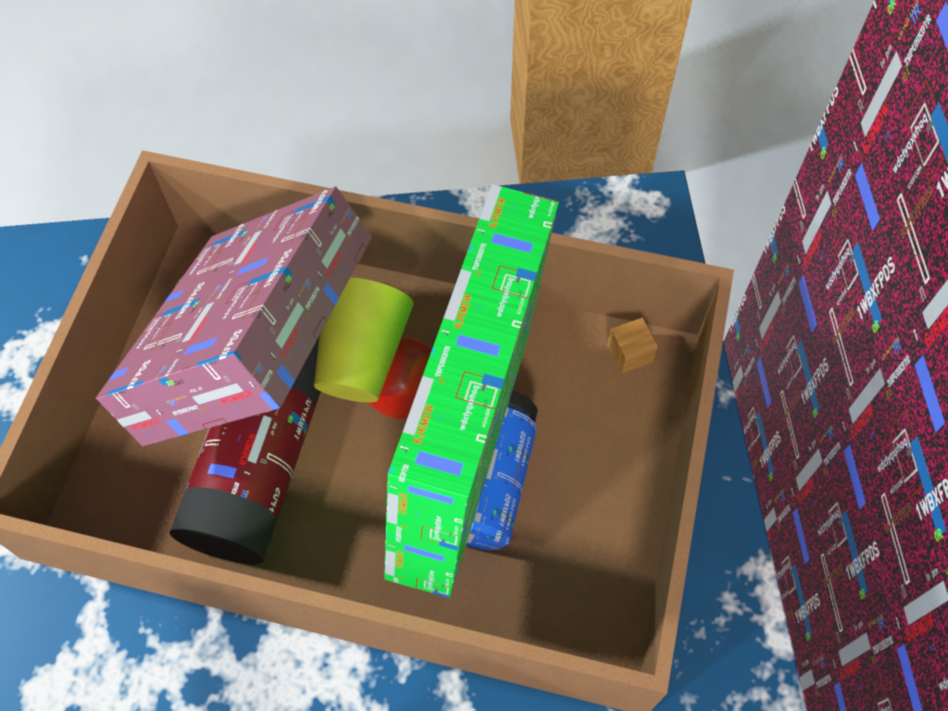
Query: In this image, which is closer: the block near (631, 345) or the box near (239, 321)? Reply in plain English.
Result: Of the two, the block near (631, 345) and the box near (239, 321), the one nearest the camera is the box.
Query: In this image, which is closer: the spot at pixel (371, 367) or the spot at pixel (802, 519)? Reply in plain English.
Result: Of the two, the spot at pixel (371, 367) and the spot at pixel (802, 519), the one nearest the camera is the spot at pixel (371, 367).
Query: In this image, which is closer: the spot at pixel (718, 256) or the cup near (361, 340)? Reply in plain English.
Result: Of the two, the spot at pixel (718, 256) and the cup near (361, 340), the one nearest the camera is the cup near (361, 340).
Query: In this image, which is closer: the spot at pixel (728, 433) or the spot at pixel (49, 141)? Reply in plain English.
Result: Of the two, the spot at pixel (728, 433) and the spot at pixel (49, 141), the one nearest the camera is the spot at pixel (728, 433).
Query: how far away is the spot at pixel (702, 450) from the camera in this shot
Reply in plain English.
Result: Seen from the camera, the spot at pixel (702, 450) lies at a depth of 93.1 centimetres.
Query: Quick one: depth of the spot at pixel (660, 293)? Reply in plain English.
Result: The z-distance from the camera to the spot at pixel (660, 293) is 106.0 centimetres.
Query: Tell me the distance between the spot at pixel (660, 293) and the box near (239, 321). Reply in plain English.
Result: A straight line from the spot at pixel (660, 293) to the box near (239, 321) would be 42.9 centimetres long.
